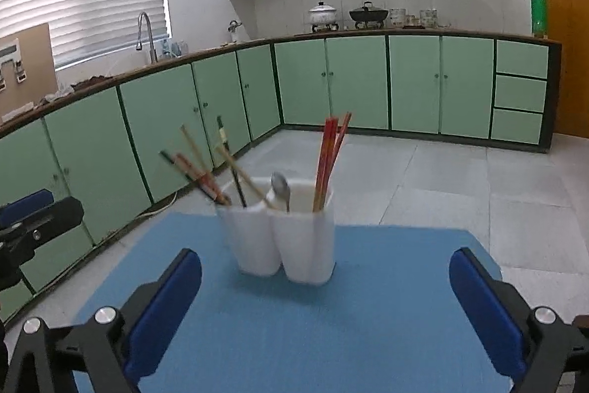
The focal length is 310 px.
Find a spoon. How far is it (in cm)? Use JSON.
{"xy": [279, 182], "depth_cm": 38.2}
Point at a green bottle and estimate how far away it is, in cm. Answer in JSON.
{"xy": [538, 1], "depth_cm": 141.3}
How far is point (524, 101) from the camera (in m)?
1.638
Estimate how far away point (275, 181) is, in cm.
38.2
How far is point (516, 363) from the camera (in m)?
0.060
